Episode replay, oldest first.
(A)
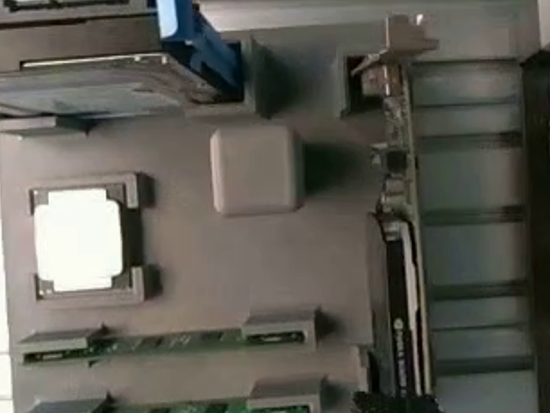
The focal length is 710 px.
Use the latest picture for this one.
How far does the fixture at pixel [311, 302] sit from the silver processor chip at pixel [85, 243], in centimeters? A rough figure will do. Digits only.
12
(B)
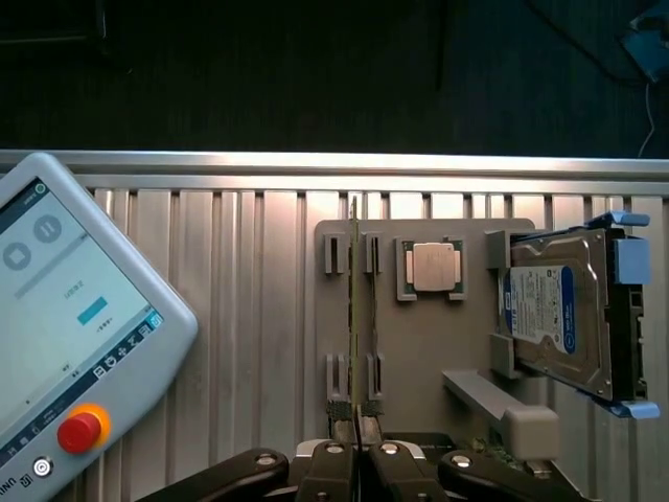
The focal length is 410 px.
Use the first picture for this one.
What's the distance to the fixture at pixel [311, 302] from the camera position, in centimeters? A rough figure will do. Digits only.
37
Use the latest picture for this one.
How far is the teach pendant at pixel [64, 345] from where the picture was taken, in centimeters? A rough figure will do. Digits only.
35
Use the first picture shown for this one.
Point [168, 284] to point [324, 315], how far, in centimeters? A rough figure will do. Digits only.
8
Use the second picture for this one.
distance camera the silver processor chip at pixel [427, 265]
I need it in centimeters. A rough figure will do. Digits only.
37
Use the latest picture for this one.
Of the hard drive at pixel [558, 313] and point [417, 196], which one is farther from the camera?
point [417, 196]
